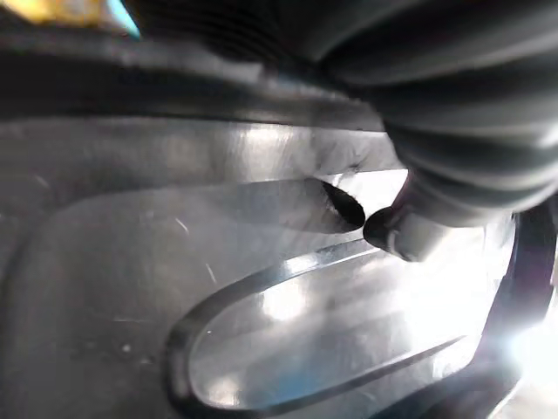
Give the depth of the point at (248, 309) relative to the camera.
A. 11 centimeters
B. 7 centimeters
A.
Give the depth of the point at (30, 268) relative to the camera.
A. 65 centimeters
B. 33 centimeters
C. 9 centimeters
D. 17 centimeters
C.
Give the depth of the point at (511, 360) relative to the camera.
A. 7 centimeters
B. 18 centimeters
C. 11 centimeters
B.
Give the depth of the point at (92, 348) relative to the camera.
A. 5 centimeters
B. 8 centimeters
B.
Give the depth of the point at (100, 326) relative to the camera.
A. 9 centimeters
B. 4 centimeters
A.
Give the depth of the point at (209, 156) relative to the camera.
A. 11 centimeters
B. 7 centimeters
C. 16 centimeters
A.
